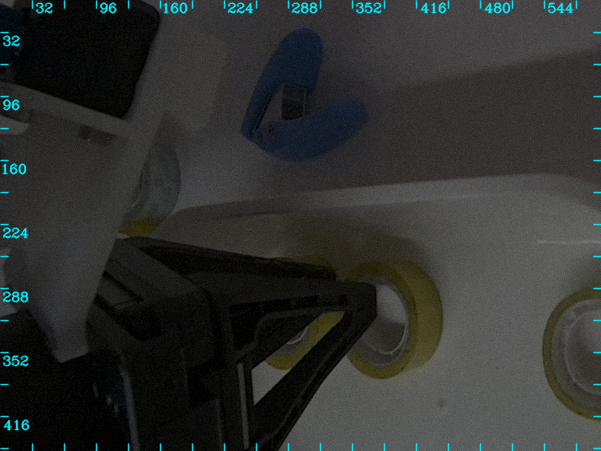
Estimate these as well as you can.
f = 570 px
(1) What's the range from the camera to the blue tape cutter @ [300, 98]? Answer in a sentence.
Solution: The blue tape cutter @ [300, 98] sits about 0.299 meters away.
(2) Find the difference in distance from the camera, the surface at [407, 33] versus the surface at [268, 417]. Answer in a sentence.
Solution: I'd say 0.064 meters.
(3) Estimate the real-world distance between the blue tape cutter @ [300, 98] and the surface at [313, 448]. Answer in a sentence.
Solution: The distance is about 0.160 meters.
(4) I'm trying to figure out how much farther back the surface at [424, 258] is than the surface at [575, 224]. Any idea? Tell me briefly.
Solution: 0.052 meters farther.
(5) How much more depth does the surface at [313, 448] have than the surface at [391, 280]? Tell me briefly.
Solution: Roughly 0.054 meters farther from the camera.
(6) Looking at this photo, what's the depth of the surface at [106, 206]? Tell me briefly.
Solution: Roughly 0.173 meters.
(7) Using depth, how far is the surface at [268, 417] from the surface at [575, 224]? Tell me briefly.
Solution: roughly 0.123 meters
